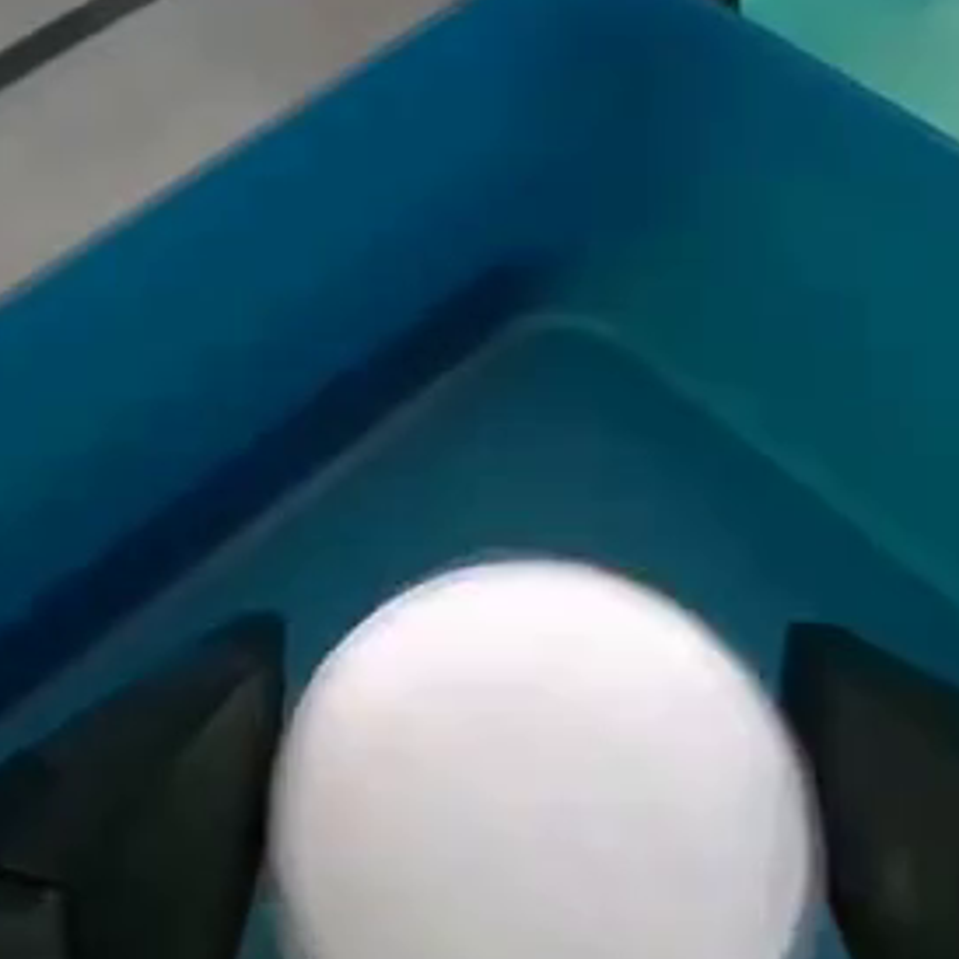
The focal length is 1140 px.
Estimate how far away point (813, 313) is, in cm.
17.8
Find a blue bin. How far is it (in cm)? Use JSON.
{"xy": [600, 299], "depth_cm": 20.8}
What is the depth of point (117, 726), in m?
0.08
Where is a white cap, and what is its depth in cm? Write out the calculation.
Pixel: (544, 855)
Edges: (274, 829), (813, 829)
Span in pixels = 813 - 274 = 539 px
Physical span ≈ 4.4 cm
Depth = focal length · physical span / span in pixels = 1140 · 4.4 / 539 = 9.3 cm
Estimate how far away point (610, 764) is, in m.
0.09
